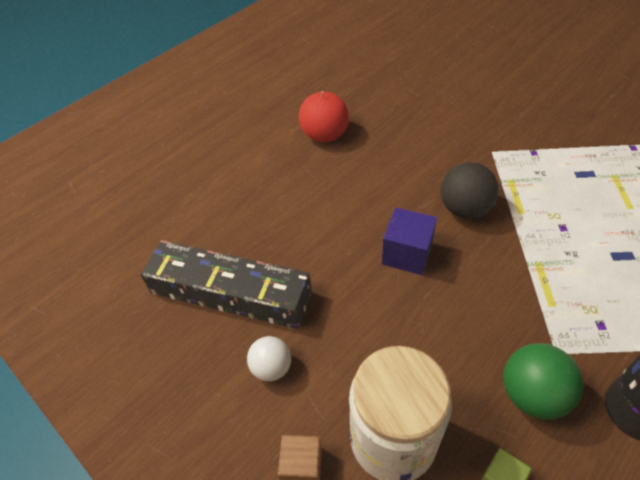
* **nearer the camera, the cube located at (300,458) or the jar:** jar
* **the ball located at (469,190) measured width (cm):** 6.3
